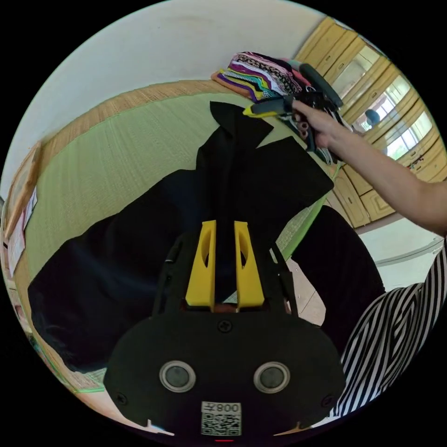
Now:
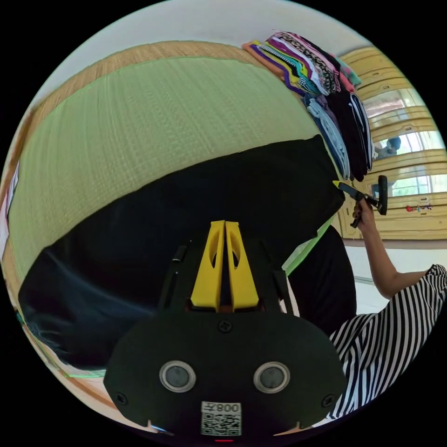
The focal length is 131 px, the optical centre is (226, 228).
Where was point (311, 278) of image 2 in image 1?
[319, 257]
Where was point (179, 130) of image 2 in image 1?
[173, 152]
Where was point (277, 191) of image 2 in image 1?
[259, 181]
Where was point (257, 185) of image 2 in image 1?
[240, 179]
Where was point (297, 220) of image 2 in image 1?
[284, 201]
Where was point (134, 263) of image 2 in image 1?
[145, 247]
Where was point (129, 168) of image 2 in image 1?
[139, 182]
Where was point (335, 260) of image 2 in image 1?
[337, 233]
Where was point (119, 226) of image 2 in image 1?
[134, 219]
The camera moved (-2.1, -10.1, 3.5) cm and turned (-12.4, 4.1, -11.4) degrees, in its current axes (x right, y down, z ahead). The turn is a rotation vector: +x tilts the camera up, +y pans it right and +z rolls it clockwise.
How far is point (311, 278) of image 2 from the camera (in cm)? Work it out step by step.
Same point in image 1: (319, 257)
Lens distortion: too large to triangulate
Depth by eye ~ 37.6 cm
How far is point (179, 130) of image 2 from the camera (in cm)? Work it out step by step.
Same point in image 1: (173, 152)
Lens distortion: too large to triangulate
Depth by eye ~ 22.9 cm
